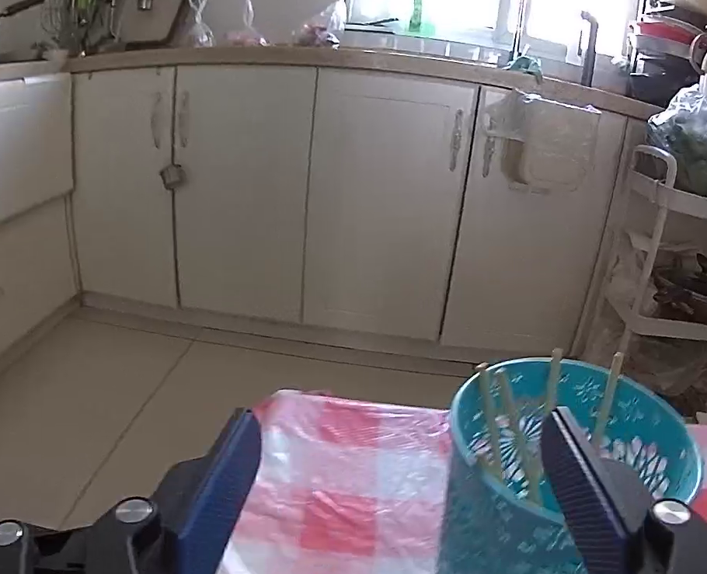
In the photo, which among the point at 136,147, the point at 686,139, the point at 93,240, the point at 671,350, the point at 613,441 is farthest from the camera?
the point at 93,240

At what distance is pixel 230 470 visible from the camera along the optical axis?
9.4cm

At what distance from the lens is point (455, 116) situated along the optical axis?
1020 mm

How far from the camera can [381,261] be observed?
1186 mm

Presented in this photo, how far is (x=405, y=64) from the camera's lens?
992 millimetres

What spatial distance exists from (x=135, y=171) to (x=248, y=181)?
0.330 metres

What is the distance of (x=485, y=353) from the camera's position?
1.257m

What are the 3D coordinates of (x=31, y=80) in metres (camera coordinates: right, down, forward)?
(-0.812, -0.506, 0.908)

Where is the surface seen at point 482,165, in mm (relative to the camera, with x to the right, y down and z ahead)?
(294, -282, 1048)

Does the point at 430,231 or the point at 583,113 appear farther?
the point at 430,231

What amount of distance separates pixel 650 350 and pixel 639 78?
88.2cm

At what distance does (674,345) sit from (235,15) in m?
1.541

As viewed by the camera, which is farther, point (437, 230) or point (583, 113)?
point (437, 230)

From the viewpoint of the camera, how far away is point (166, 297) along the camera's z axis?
132.4 centimetres

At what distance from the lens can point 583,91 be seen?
940mm

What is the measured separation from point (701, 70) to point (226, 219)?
1.362m

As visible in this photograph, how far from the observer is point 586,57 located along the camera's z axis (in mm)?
1267

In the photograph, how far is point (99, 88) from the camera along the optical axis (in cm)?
108.3

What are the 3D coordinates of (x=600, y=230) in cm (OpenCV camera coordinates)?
(60.7, -14.3, 106.4)

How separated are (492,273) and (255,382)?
65.0cm

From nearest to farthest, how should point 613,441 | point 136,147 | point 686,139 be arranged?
1. point 613,441
2. point 686,139
3. point 136,147

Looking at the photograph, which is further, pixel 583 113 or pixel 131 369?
pixel 131 369

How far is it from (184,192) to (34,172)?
428 millimetres
